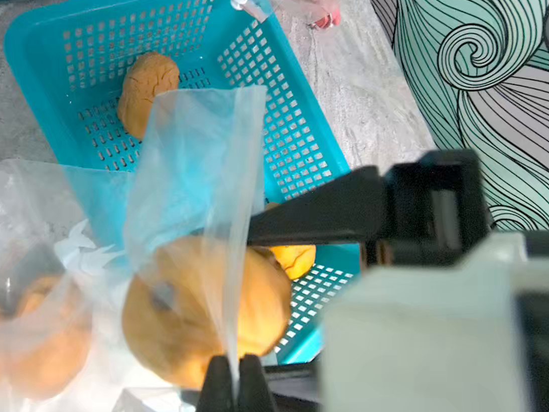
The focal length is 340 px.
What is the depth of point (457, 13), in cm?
58.1
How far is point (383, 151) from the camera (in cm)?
57.4
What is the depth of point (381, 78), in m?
0.61
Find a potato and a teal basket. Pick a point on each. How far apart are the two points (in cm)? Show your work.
Potato: pixel (154, 73), depth: about 36.1 cm
Teal basket: pixel (74, 44), depth: about 31.1 cm
Offset in the image plane: about 6.4 cm
Depth offset = 36.1 - 31.1 = 5.0 cm
Straight-line distance = sqrt(offset in the image plane^2 + depth offset^2) = sqrt(6.4^2 + 5.0^2) = 8.1 cm
